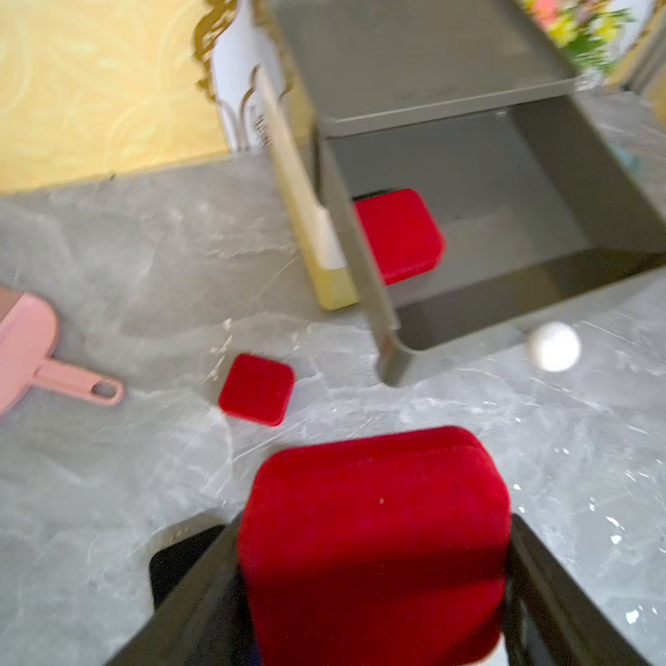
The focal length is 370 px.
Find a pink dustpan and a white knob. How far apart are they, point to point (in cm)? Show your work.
Pink dustpan: at (12, 364), depth ≈ 33.6 cm
White knob: at (553, 343), depth ≈ 21.3 cm
Difference across the image ≈ 43.0 cm
Depth difference = 33.6 - 21.3 = 12.3 cm
Total distance = √(difference across the image² + depth difference²) = √(43.0² + 12.3²) = 44.7 cm
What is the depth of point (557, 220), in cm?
29.5
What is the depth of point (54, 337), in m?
0.350
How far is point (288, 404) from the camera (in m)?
0.347
